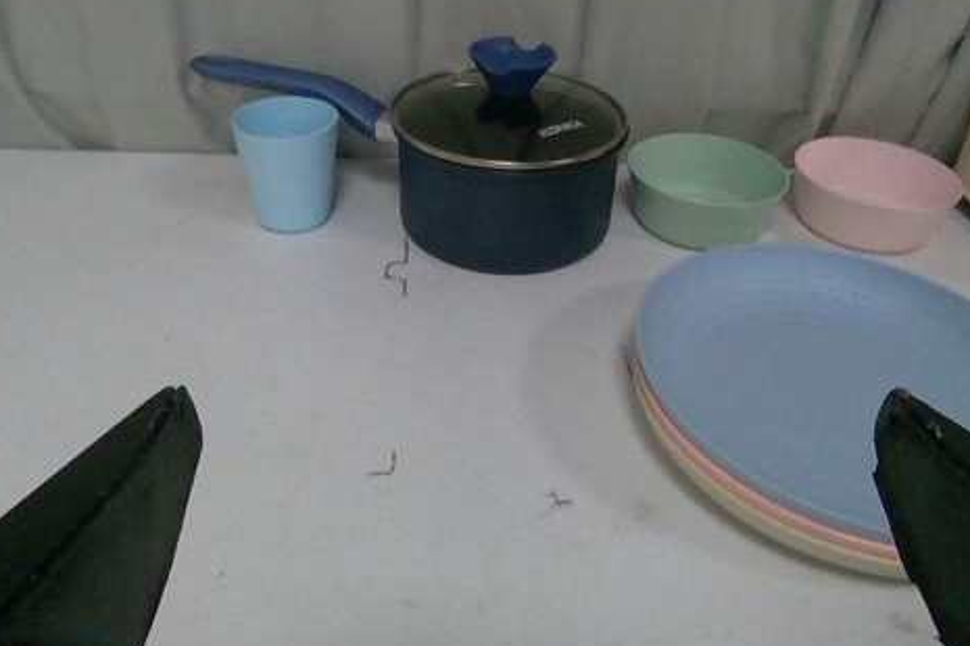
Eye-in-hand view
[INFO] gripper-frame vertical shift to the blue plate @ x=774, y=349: down 243mm
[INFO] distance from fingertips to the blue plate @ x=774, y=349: 436mm
